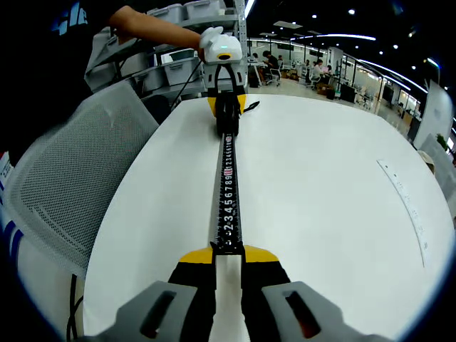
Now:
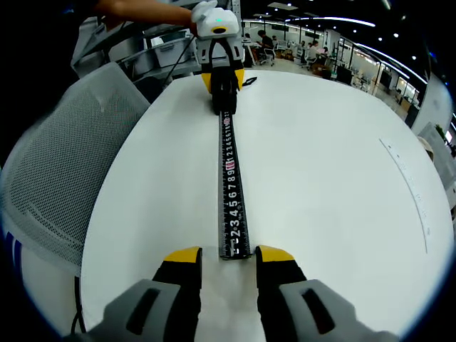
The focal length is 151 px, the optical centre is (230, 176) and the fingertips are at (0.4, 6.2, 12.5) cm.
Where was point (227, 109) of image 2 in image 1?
[230, 131]
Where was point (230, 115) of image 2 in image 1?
[232, 136]
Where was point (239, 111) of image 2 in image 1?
[241, 135]
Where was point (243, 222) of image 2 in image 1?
[237, 227]
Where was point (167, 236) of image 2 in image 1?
[173, 246]
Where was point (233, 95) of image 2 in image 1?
[235, 119]
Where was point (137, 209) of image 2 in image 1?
[146, 221]
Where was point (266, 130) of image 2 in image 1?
[266, 154]
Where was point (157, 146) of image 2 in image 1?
[164, 167]
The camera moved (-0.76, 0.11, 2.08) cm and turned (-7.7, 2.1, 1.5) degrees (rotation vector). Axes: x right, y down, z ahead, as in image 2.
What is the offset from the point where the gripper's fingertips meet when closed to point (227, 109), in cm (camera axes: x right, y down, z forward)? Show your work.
In image 1: (230, 131)
Lens distortion: small
With the camera's turn undone = (230, 131) rotated by (7.7, -2.1, -1.5) degrees = (223, 108)
Disparity in x = 223 - 227 = -4 px, too small to triangulate
Depth by eye ≈ 24.9 cm
Right of the camera ≈ -0.6 cm
Down from the camera ≈ -11.9 cm
Offset = (right, down, depth) - fingertips = (-0.6, -11.9, 24.9) - (0.4, 6.2, 12.5) = (-1.0, -18.1, 12.4) cm
Would the fingertips close on that exact spot? no
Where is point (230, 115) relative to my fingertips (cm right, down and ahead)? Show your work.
In image 1: (232, 136)
Lens distortion: small
With the camera's turn undone = (232, 136) rotated by (7.7, -2.1, -1.5) degrees = (225, 113)
Disparity in x = 225 - 230 = -5 px, too small to triangulate
Depth by eye ≈ 24.4 cm
Right of the camera ≈ 0.0 cm
Down from the camera ≈ -10.4 cm
Offset = (right, down, depth) - fingertips = (0.0, -10.4, 24.4) - (0.4, 6.2, 12.5) = (-0.4, -16.6, 11.9) cm
Would the fingertips close on that exact spot? no
